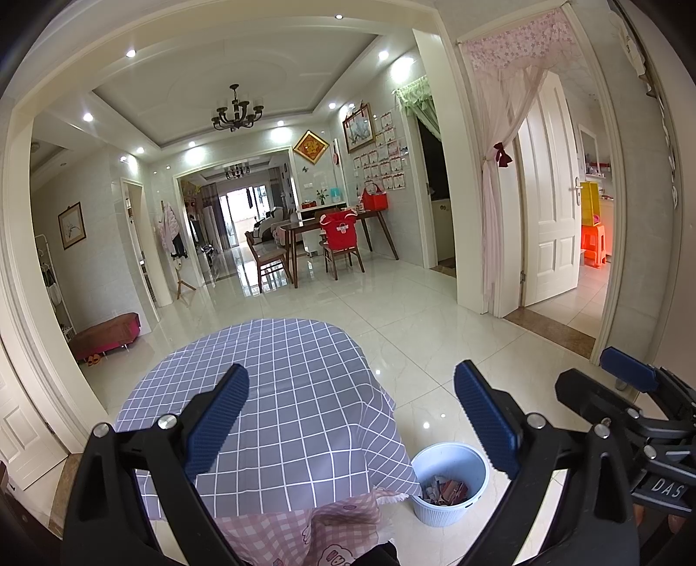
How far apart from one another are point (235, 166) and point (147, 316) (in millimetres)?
3330

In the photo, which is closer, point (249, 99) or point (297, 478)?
point (297, 478)

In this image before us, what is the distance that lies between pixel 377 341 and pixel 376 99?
2.853 m

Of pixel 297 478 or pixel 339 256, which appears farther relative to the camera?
pixel 339 256

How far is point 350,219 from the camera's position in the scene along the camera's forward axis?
297.9 cm

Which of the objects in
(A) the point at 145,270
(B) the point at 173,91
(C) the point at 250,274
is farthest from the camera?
(C) the point at 250,274

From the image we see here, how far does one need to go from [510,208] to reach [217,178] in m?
4.982

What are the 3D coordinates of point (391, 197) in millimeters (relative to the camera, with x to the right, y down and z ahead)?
(519, -1154, 3180)

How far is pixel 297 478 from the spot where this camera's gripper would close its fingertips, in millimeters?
220

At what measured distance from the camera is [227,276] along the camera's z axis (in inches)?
174.05

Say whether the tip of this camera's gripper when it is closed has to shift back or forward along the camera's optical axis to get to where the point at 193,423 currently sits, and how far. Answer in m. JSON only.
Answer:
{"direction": "back", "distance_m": 0.061}

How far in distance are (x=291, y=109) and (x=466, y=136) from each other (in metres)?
3.289

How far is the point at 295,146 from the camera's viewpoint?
412.4 cm

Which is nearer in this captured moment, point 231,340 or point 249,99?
point 231,340

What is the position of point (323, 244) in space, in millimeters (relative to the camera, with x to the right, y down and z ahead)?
(-321, -563, 3243)

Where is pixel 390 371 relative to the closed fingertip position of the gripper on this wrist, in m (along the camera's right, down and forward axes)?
(0.229, 0.429, 1.334)

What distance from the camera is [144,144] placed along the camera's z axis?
2524 millimetres

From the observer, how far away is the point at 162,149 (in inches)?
117.58

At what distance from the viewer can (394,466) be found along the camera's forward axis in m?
0.414

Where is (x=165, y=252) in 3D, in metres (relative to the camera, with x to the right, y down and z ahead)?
(-2.937, -0.600, 3.499)

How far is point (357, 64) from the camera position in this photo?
220.2 centimetres

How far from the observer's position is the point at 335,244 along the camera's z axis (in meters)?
3.037

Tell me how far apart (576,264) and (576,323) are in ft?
2.293

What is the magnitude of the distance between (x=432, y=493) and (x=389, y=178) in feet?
10.464

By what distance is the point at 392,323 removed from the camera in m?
1.983

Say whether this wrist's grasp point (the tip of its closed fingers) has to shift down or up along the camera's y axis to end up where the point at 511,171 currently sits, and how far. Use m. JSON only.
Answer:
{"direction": "up", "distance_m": 0.803}

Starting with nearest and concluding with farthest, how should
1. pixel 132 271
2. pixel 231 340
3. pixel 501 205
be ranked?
pixel 231 340, pixel 501 205, pixel 132 271
